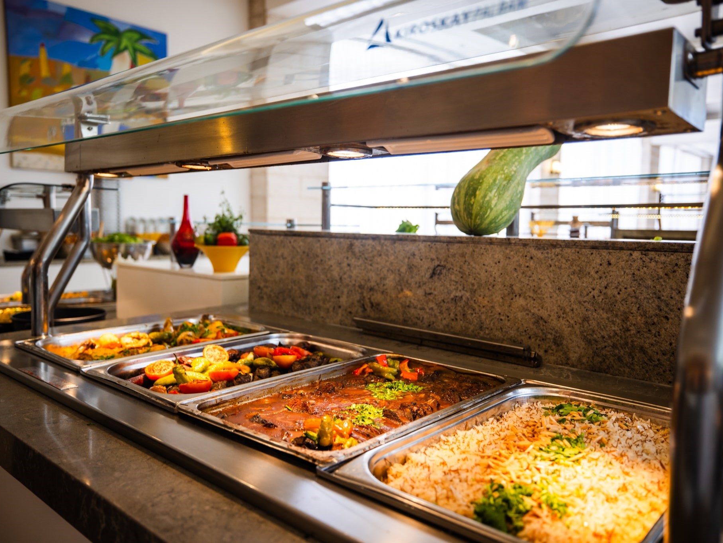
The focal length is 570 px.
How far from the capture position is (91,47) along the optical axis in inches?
204

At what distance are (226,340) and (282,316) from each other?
52cm

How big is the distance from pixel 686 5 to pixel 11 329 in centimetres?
232

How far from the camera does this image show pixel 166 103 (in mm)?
975

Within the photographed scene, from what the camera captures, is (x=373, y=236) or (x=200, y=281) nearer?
(x=373, y=236)

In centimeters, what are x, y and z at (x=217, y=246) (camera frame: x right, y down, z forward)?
(-65, -11, 254)

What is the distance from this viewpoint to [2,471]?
1143 millimetres

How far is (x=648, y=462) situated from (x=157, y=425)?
2.74 feet

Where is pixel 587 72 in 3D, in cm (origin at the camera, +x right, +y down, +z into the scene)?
(25, -22, 64)

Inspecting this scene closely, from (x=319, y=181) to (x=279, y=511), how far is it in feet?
21.4

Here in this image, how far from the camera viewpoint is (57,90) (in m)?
4.96

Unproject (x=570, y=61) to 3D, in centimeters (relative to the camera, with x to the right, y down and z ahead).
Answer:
(24, -24, 65)

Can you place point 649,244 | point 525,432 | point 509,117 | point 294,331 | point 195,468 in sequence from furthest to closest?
point 294,331 → point 649,244 → point 525,432 → point 195,468 → point 509,117

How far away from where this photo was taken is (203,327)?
6.25ft

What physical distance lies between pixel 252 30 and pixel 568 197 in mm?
9058

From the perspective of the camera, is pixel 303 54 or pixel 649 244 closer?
pixel 303 54

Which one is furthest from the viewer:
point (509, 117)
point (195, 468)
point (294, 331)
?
point (294, 331)

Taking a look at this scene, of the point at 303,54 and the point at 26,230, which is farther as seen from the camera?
the point at 26,230

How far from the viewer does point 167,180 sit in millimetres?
5912

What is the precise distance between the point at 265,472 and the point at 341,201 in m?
2.09

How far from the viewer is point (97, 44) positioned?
5.23 meters

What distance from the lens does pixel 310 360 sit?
1.51 m

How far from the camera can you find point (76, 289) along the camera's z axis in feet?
15.5
